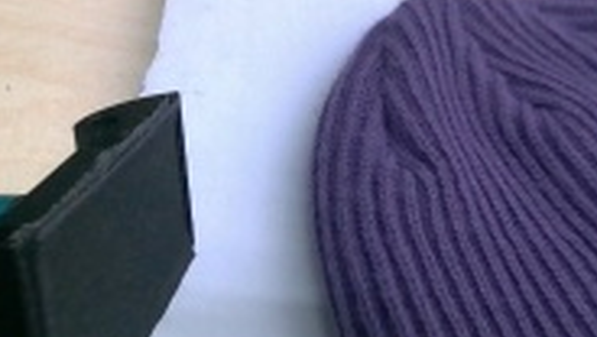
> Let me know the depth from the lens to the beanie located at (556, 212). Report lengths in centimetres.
19.2 cm
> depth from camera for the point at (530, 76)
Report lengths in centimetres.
21.5 cm
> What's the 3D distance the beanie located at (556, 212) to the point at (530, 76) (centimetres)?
4.8 cm
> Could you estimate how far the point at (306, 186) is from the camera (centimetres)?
20.8 cm
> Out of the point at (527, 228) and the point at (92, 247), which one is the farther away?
The point at (527, 228)
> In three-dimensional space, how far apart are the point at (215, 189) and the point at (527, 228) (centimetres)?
8.7 cm
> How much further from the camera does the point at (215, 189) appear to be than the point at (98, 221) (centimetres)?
12.5 cm
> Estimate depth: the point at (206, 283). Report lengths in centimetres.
18.8 cm
